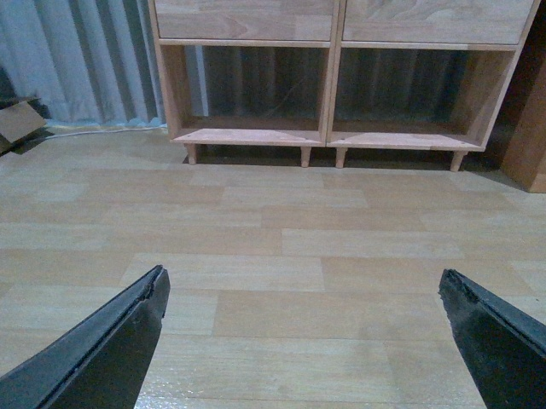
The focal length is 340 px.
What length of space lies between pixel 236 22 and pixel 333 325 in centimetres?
95.3

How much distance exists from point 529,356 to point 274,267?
31.59 inches

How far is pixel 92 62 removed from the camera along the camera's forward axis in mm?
1497

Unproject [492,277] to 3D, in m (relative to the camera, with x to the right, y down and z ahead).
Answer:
(0.548, 0.170, 0.841)

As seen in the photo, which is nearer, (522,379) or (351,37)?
(522,379)

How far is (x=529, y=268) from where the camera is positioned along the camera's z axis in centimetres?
86.8

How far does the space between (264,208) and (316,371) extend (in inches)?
22.14

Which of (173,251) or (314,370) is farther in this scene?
(173,251)

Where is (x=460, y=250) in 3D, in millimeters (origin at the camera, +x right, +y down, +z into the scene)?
(513, 114, 925)

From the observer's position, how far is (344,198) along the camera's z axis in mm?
1148

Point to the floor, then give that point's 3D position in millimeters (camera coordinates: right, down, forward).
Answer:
(281,247), at (25, 104, 928)

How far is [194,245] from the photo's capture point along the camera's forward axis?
36.42 inches

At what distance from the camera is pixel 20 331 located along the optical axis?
68.4 centimetres

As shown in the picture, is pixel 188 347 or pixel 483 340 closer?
pixel 483 340

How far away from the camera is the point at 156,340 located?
0.310ft

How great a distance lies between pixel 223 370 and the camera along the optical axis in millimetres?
628

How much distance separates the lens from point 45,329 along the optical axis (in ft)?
2.24

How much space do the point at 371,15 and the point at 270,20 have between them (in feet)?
1.05
